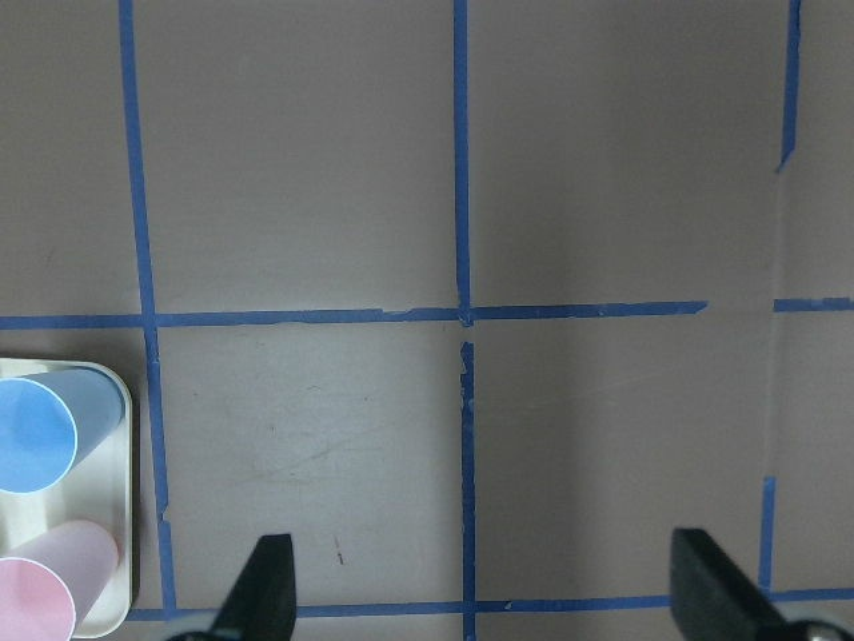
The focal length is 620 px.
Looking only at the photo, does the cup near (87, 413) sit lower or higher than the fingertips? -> higher
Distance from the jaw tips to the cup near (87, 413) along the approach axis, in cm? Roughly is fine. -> 25
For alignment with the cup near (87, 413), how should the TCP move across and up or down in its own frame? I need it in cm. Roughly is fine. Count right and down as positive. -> [-24, 3]
